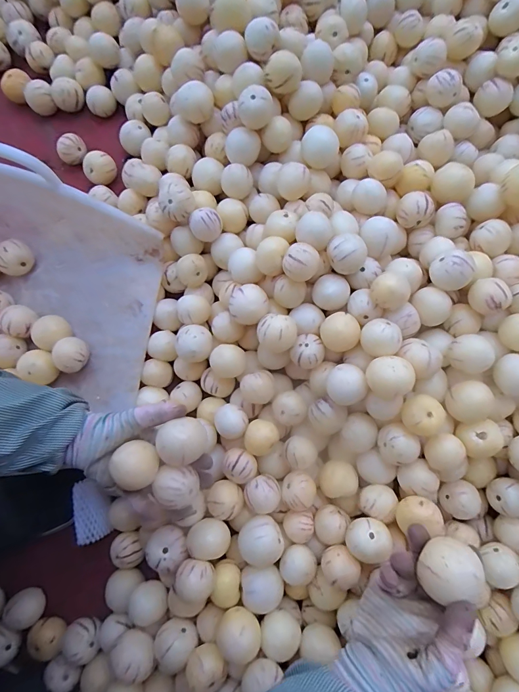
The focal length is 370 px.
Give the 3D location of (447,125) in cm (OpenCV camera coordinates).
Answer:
(28.9, -34.0, 56.5)

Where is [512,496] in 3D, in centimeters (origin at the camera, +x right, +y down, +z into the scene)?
(31.5, 18.8, 45.8)

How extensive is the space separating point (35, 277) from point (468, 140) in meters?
0.727

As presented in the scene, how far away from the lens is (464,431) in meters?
0.460

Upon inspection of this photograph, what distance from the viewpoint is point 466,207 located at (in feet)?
1.720

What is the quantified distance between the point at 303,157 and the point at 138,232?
27.4 centimetres

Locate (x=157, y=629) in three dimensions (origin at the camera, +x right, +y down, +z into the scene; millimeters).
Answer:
(-128, 356, 462)

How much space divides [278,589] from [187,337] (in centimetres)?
33.6

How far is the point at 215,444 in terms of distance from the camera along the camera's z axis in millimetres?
508

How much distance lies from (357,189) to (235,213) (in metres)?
0.177

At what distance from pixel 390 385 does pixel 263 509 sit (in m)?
0.223

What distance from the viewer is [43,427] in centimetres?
37.6

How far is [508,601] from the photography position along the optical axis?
0.456 m

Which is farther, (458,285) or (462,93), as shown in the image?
(462,93)

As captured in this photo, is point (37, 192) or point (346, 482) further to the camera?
point (37, 192)

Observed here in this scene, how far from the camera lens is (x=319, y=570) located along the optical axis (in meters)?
0.471

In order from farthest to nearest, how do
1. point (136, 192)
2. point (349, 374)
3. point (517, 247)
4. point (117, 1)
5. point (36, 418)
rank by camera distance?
point (117, 1) → point (136, 192) → point (517, 247) → point (349, 374) → point (36, 418)

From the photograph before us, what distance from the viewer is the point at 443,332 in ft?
1.625

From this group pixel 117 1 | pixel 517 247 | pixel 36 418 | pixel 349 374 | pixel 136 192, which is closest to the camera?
pixel 36 418

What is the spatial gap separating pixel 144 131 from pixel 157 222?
204 mm

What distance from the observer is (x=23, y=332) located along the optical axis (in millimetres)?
544

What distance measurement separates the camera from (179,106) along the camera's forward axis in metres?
0.573

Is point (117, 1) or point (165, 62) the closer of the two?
point (165, 62)
